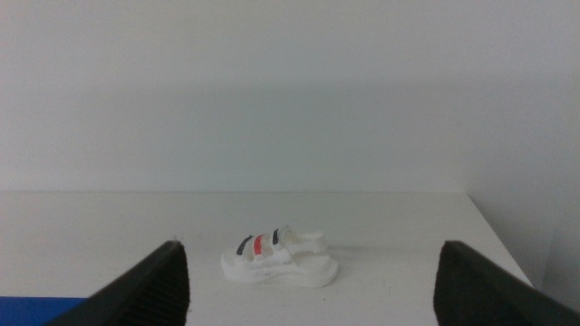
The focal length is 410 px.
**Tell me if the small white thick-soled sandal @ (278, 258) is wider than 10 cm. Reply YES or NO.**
NO.

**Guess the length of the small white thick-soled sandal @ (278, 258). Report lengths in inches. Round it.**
About 5 in, I think.

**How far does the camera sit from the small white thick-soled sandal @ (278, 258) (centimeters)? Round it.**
That's 43 cm.

